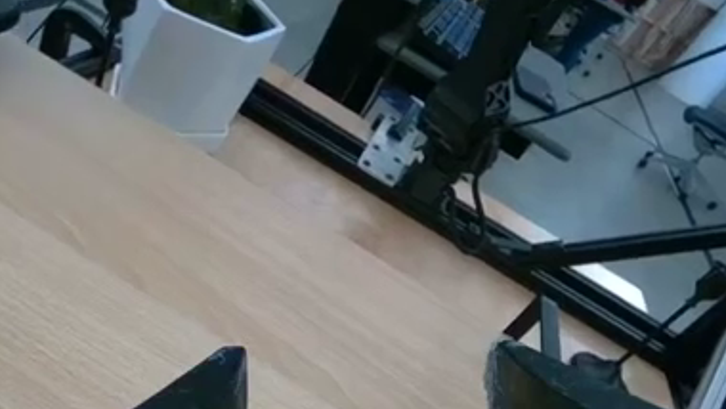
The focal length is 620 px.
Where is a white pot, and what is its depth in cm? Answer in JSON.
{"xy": [193, 65], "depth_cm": 53.5}
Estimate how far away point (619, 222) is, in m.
3.406
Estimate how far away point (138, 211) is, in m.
0.289
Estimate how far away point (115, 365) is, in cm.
22.2
